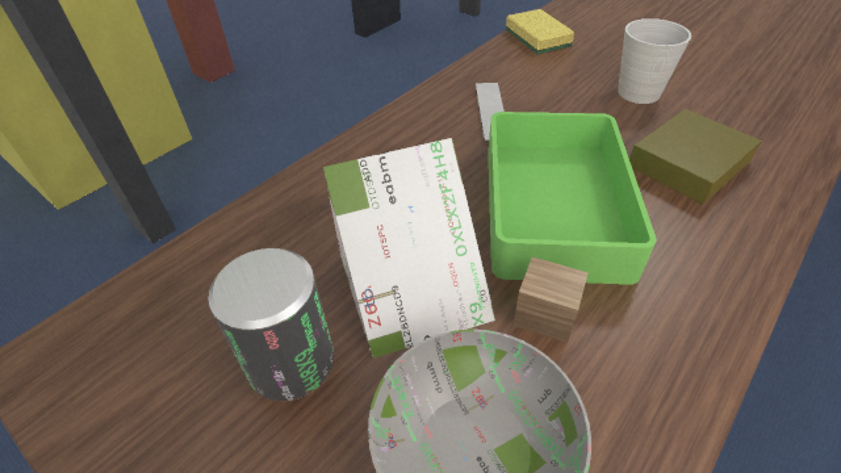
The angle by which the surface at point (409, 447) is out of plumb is 54 degrees.
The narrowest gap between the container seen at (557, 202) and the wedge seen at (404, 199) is 2 centimetres.
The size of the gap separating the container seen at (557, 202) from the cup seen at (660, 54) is 13 centimetres.
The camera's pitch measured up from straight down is 44 degrees.
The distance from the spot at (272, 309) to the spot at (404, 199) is 16 centimetres.
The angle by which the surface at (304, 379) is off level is 90 degrees.
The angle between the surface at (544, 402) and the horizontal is 47 degrees.
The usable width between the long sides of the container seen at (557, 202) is 13 centimetres.
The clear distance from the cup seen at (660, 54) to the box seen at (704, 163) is 6 centimetres.
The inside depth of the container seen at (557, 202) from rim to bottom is 5 centimetres.
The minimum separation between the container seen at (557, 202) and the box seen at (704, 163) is 2 centimetres.
